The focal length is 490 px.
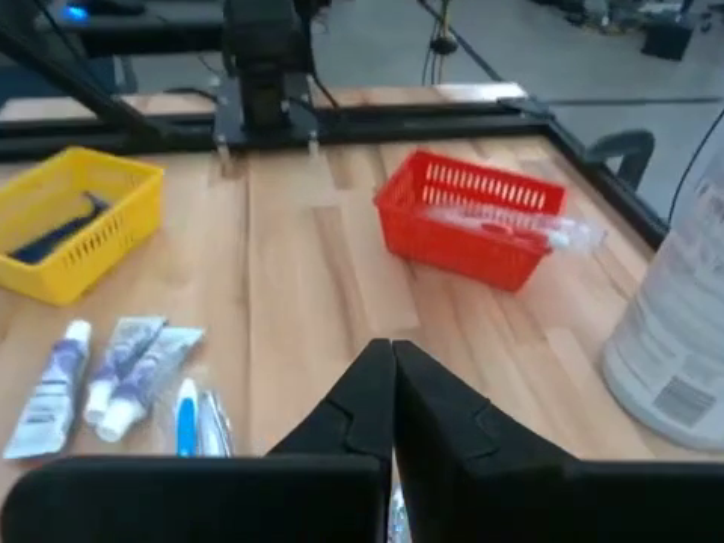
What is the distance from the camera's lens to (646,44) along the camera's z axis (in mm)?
3806

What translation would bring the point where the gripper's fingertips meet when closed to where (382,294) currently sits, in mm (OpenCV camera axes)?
(9, 1, 307)

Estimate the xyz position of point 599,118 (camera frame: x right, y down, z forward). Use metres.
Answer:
(1.391, -0.896, 2.874)

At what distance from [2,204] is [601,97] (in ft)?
11.209

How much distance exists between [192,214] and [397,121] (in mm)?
301

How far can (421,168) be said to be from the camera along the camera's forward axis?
49.8 cm

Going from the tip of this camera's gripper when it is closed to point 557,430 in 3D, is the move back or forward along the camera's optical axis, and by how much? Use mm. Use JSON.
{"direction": "forward", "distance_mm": 218}

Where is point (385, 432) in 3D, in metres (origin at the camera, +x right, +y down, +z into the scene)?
(0.003, 0.021, 0.065)

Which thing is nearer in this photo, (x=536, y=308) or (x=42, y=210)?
(x=536, y=308)

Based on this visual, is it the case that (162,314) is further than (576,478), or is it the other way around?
(162,314)

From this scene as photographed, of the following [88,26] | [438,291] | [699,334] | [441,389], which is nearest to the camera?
[441,389]

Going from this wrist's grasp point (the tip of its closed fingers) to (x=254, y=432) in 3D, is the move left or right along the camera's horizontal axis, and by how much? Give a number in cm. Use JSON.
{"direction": "left", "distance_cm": 7.9}

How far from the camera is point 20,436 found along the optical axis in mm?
291

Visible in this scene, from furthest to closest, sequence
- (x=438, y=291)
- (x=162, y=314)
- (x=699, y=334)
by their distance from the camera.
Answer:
(x=438, y=291) > (x=162, y=314) > (x=699, y=334)

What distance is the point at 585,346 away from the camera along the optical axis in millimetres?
384

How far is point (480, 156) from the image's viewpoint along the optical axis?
1.988ft

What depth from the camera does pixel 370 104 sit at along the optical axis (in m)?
0.684

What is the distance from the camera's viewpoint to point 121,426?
0.292 metres

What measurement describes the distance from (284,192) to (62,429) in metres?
0.313

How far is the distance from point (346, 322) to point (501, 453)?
33.4cm

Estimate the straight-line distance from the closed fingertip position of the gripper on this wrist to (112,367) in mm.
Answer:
278

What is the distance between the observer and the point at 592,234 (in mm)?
371

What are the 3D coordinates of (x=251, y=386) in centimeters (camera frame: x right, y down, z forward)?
(-7.8, 8.1, 34.1)

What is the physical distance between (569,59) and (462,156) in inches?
142.27

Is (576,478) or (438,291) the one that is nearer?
(576,478)

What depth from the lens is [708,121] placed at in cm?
288.6

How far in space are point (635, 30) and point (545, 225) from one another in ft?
15.759
